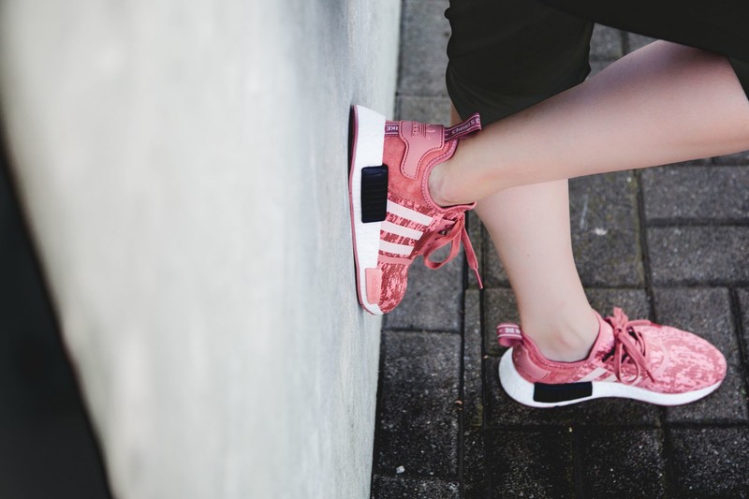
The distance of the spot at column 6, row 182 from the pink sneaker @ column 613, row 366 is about 0.79 m.
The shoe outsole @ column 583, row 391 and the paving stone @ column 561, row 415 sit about 0.04 m from each other.
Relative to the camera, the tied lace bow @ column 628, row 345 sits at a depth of 1.26 m.
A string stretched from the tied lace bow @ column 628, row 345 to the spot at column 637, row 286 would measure 0.16 m.
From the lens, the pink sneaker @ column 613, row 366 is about 1.27 m away.
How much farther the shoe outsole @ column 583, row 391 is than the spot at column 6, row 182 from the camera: 0.61 m.
